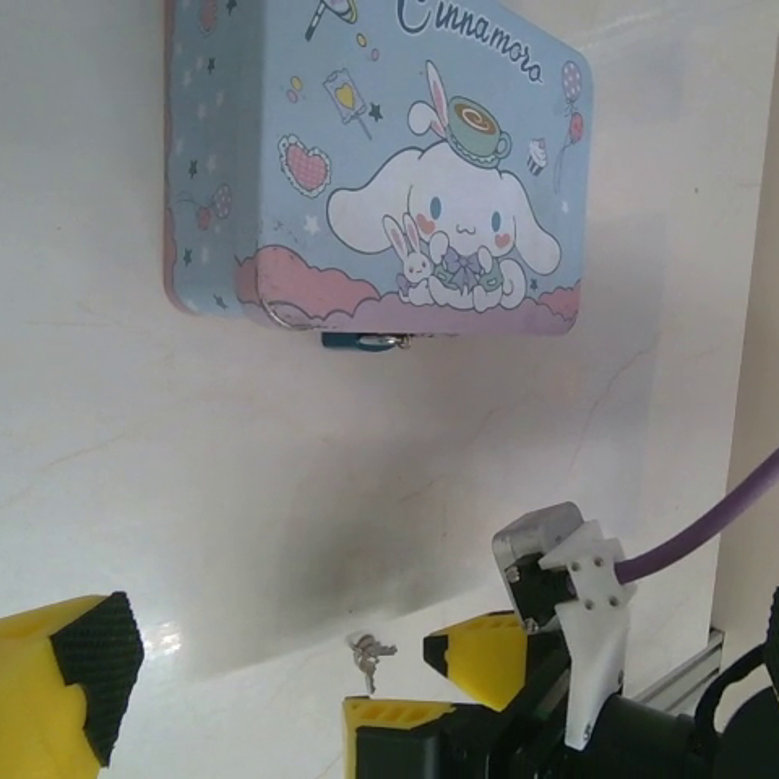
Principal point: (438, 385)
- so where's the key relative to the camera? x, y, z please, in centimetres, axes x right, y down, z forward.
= (-3.7, 14.3, 33.7)
